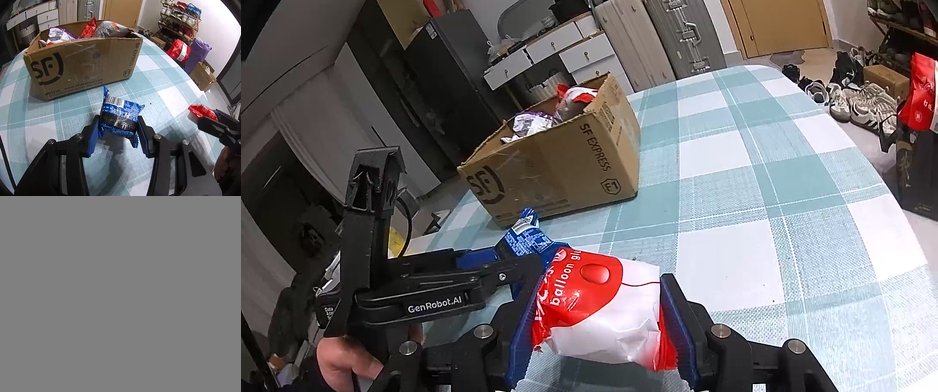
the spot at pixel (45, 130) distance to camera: 14.4 cm
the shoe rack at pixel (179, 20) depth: 104.2 cm
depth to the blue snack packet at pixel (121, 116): 10.8 cm
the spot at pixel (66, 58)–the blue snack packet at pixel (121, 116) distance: 12.0 cm
